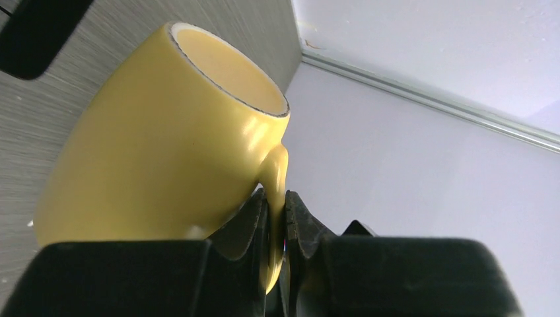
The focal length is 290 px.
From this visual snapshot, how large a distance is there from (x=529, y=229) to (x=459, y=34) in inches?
19.94

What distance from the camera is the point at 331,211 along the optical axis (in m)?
0.765

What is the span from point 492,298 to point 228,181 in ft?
0.273

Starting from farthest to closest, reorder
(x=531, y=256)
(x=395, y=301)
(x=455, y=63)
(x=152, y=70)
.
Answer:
(x=531, y=256) > (x=455, y=63) > (x=152, y=70) > (x=395, y=301)

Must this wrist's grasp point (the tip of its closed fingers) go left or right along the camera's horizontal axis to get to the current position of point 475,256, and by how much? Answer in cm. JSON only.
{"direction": "right", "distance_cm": 2.5}

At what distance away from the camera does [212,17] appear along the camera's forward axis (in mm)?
403

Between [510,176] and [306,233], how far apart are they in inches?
33.58

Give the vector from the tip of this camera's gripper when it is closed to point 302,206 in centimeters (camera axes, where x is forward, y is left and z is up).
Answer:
(-3.4, -1.1, -0.1)

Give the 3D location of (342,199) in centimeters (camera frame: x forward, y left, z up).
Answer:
(76.6, -16.8, -10.6)

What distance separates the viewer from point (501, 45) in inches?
20.61

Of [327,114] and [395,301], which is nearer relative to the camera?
[395,301]

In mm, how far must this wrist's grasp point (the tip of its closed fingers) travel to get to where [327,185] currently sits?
646

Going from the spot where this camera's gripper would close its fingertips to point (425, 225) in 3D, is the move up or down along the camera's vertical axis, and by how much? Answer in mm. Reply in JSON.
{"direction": "down", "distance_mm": 148}

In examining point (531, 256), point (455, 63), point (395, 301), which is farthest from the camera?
point (531, 256)

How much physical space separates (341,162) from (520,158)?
449mm

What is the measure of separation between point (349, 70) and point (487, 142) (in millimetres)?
411

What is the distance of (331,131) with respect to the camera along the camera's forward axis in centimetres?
80.6

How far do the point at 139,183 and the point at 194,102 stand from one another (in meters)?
0.033

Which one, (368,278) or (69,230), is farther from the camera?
(69,230)

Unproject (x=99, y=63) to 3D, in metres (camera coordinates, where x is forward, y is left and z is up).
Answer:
(0.279, 0.179, 0.096)

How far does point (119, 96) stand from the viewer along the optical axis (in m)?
0.094

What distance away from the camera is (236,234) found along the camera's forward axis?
0.086 metres

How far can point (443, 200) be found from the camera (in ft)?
2.383

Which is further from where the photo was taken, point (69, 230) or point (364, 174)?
point (364, 174)

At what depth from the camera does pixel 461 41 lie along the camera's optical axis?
21.71 inches

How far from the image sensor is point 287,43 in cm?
68.9

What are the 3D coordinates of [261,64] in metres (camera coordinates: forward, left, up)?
(0.605, 0.040, 0.204)
